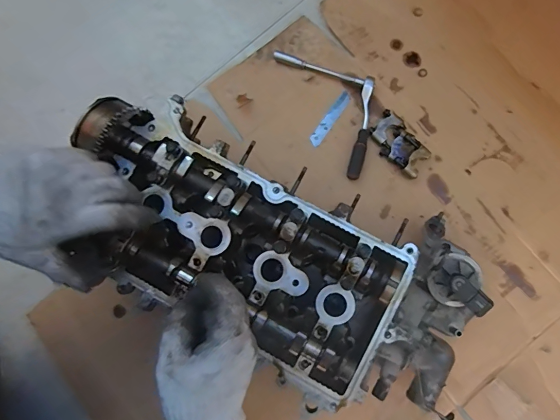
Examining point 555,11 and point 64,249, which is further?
point 555,11

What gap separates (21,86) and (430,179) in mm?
630

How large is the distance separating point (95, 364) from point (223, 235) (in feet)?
0.919

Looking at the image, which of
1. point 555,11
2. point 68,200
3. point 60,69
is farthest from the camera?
point 60,69

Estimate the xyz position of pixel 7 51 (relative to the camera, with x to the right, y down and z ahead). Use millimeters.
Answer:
(-422, -250, 650)

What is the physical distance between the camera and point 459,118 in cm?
54.5

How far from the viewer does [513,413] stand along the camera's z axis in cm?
47.3

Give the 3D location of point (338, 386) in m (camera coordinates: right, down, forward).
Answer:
(0.060, 0.178, 0.397)

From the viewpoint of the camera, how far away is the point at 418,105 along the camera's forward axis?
21.87 inches

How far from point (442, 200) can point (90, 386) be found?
0.537m

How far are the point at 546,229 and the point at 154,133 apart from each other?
52.1 cm

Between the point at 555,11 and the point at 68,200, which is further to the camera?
the point at 555,11

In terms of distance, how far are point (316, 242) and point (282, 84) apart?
0.931 feet

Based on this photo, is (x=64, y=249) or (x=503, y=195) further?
(x=503, y=195)

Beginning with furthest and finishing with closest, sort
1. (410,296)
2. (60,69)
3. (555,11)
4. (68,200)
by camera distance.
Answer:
1. (60,69)
2. (555,11)
3. (410,296)
4. (68,200)

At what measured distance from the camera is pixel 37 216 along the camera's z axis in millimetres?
352

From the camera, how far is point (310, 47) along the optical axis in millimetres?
594

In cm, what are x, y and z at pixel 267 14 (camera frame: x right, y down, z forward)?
(-1.8, -31.8, 62.9)

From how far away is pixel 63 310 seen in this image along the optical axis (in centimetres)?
57.0

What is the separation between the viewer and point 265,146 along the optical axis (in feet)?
1.903

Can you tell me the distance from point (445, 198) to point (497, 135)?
0.121 meters

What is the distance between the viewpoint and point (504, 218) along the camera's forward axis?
512 millimetres

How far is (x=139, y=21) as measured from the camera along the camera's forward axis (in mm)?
637
